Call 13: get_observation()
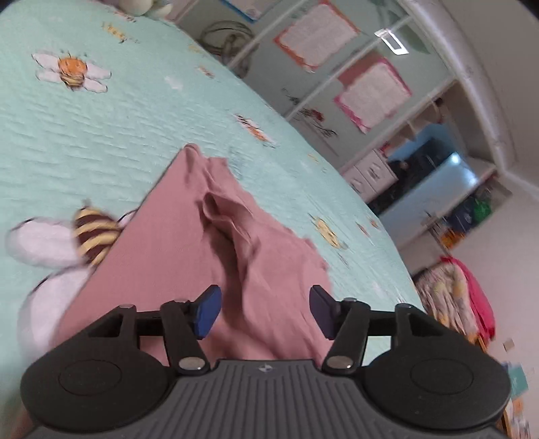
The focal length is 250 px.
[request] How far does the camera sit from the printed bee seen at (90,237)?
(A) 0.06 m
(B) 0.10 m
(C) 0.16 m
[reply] (C)
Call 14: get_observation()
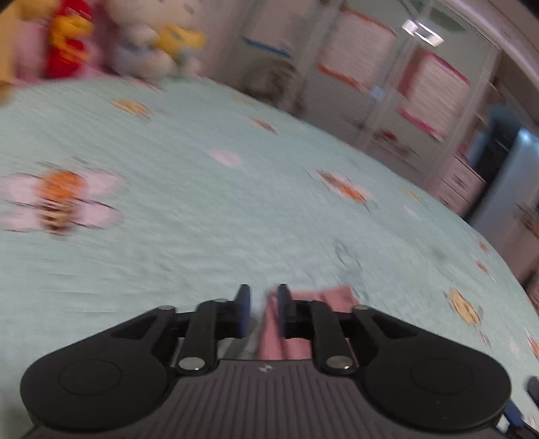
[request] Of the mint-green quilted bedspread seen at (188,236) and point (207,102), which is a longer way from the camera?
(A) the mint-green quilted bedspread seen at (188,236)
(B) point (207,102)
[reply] (B)
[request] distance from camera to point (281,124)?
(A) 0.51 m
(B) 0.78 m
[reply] (B)
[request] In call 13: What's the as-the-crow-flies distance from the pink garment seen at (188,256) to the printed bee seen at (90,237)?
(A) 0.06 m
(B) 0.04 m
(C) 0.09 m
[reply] (C)
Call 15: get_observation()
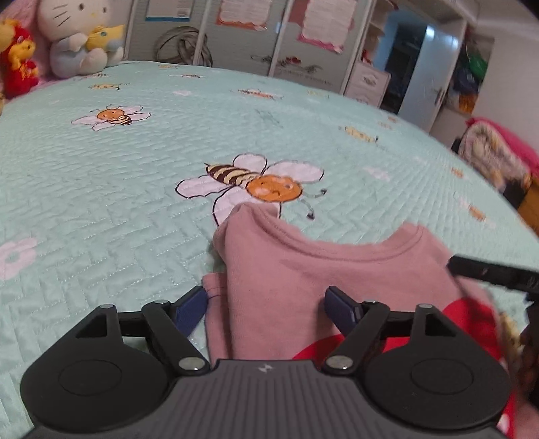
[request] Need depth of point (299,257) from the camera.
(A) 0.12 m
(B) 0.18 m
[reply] (B)
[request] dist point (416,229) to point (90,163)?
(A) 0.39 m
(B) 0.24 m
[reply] (A)
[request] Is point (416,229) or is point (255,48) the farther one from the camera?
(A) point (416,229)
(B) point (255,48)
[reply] (B)
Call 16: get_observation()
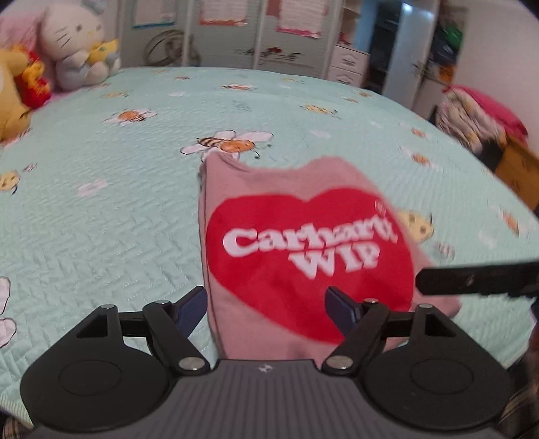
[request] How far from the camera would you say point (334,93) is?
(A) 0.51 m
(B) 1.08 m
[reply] (B)
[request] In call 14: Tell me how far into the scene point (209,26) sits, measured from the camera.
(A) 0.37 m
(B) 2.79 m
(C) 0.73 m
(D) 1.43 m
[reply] (D)
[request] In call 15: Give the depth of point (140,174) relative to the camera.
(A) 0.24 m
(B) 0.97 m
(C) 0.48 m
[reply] (A)
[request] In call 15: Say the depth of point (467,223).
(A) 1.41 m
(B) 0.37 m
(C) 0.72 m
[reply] (B)
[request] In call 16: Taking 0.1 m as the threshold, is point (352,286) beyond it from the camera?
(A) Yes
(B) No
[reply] (A)
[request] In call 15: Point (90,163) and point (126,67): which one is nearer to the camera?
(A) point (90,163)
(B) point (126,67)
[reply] (A)
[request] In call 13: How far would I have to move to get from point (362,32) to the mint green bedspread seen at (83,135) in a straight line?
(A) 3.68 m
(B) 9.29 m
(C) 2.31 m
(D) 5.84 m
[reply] (C)
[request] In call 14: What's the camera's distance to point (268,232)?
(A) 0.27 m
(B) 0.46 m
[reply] (A)
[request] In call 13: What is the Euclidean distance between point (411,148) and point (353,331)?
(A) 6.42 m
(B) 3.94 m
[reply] (B)
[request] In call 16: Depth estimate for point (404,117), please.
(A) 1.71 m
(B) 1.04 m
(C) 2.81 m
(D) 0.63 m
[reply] (B)
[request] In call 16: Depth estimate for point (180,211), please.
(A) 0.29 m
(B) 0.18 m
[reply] (A)
